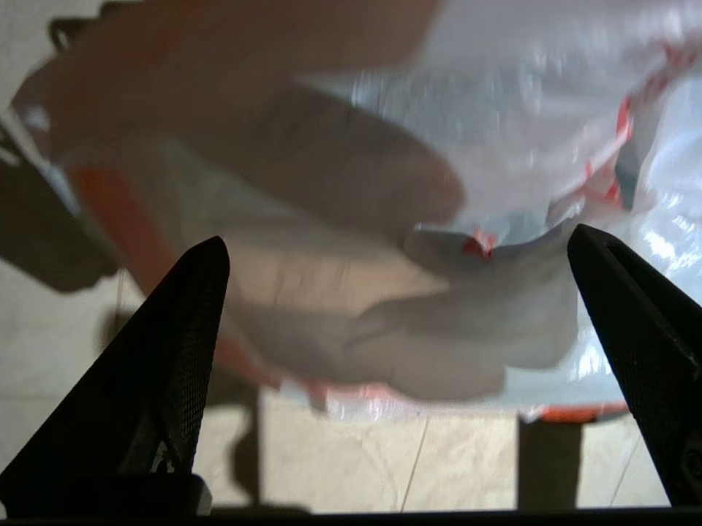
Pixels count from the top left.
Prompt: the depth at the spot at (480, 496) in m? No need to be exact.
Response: 0.55 m

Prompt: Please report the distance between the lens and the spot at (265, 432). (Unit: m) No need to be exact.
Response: 0.46 m

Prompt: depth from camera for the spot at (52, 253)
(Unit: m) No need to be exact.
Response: 0.36 m

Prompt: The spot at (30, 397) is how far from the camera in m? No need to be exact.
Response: 0.39 m

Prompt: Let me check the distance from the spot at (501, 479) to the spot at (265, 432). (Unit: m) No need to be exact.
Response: 0.29 m

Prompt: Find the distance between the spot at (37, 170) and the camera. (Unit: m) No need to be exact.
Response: 0.34 m

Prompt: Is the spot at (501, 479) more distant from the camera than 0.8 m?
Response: no

